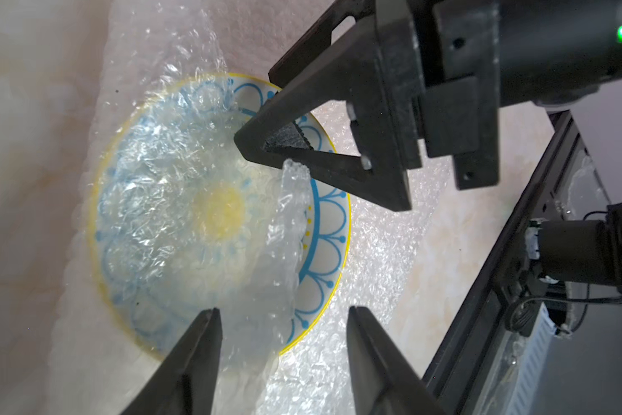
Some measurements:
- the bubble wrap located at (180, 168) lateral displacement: 0.050 m to the left
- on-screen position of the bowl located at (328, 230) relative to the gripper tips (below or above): above
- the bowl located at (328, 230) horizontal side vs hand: right
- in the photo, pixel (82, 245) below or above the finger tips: above
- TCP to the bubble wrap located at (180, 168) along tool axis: 0.066 m
